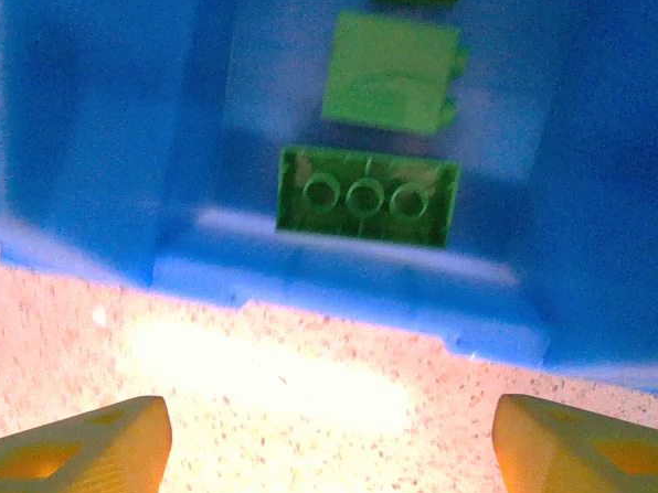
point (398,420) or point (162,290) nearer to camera point (162,290)
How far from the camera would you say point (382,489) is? 21.8cm
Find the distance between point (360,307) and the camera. 13.5cm
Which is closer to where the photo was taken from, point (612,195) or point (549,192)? point (612,195)
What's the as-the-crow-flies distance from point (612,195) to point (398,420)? 14.0cm
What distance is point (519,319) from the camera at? 13.6cm
